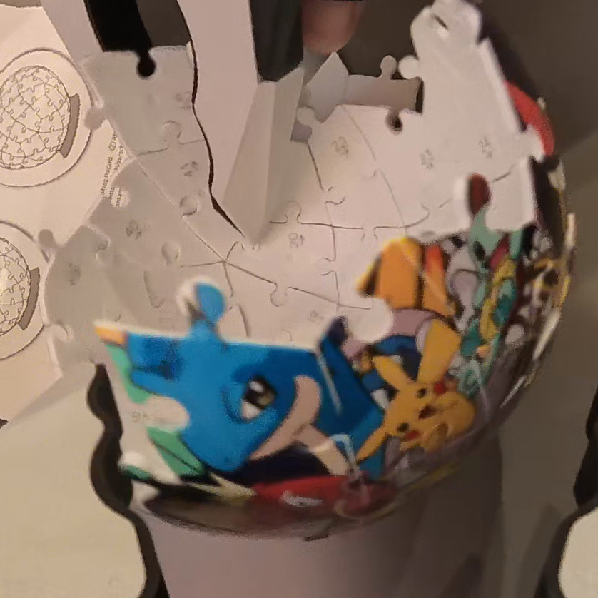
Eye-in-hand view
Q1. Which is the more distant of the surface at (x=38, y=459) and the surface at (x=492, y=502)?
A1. the surface at (x=492, y=502)

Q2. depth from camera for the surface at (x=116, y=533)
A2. 0.077 metres

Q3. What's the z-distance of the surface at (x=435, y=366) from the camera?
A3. 0.092 metres

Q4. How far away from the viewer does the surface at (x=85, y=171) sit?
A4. 0.225 metres

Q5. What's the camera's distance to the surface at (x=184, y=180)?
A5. 0.184 metres

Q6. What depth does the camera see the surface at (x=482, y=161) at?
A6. 0.112 metres

